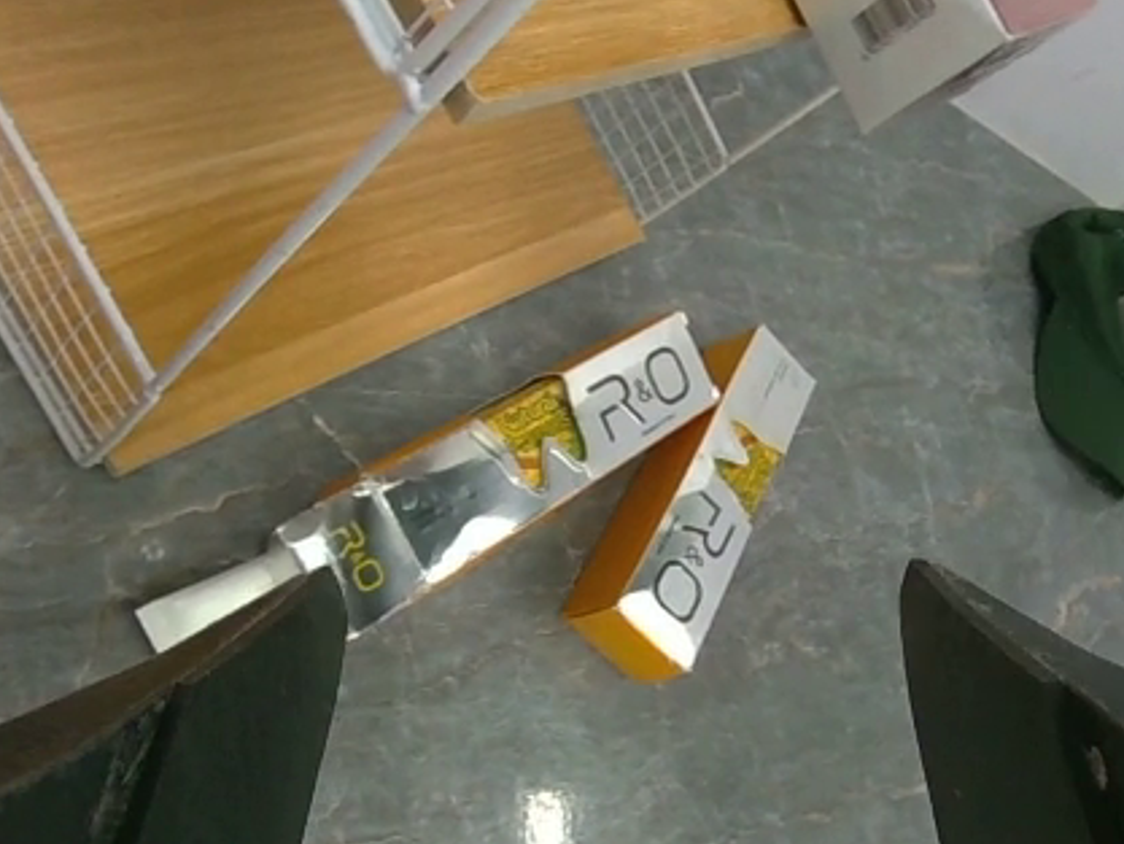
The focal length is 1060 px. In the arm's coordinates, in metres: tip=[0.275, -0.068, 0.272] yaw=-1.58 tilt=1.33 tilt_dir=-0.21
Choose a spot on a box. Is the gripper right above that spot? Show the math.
Box: at (650, 591)
Where the gripper would land: (119, 756)
Gap right in the picture ≈ 0.189 m
Gap up in the picture ≈ 0.078 m
Picture right, in the arm's axes = (cos(yaw), sin(yaw)) = (cos(-1.58), sin(-1.58)) = (-0.009, -1.000)
Picture up, in the arm's axes = (-sin(yaw), cos(yaw)) = (1.000, -0.009)
Move = gap right * picture right + gap up * picture up = 0.189 * (-0.009, -1.000) + 0.078 * (1.000, -0.009) = (0.076, -0.190) m
Goal = tip + move = (0.275, -0.068) + (0.076, -0.190) = (0.351, -0.258) m
Length of the move = sqrt(0.076^2 + (-0.190)^2) = 0.205 m
Lined up (within 0.02 m)? 0.205 >= 0.02, so no
